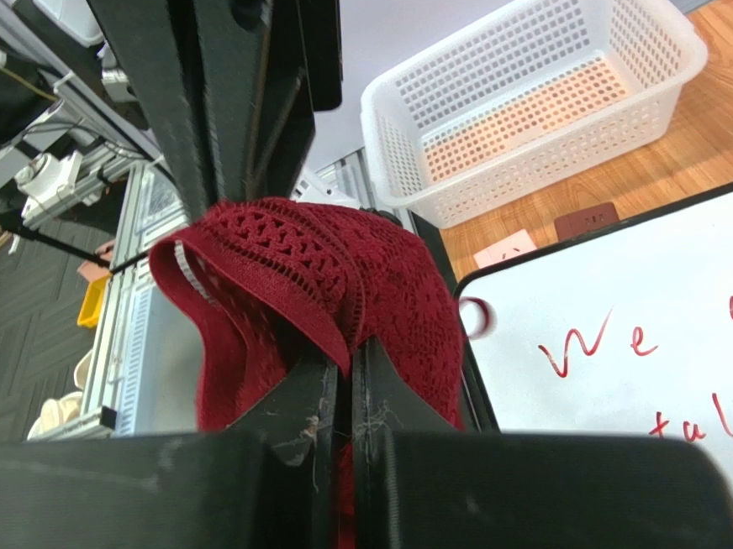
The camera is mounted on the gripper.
[request] How much distance separates the camera from the spot at (691, 229) (cm)?
[reply] Looking through the camera, the spot at (691, 229) is about 33.2 cm away.
[request] Give me the range from the camera to the spot at (109, 123). Use cm.
[reply] The spot at (109, 123) lies at roughly 72.5 cm from the camera.
[request] What distance is the spot at (362, 60) from the camera at (cm)?
[reply] The distance from the camera to the spot at (362, 60) comes out to 75.1 cm.
[request] How far does the spot at (113, 377) sit from the spot at (691, 229) (cm)?
[reply] The spot at (113, 377) lies at a distance from the spot at (691, 229) of about 80.5 cm.
[request] how far apart the spot at (362, 60) and the spot at (556, 179)
Use cm.
[reply] The actual distance between the spot at (362, 60) and the spot at (556, 179) is close to 31.7 cm.
[request] Looking at this photo, what's the depth of the spot at (556, 179) (cm)?
[reply] The distance from the camera to the spot at (556, 179) comes out to 62.7 cm.
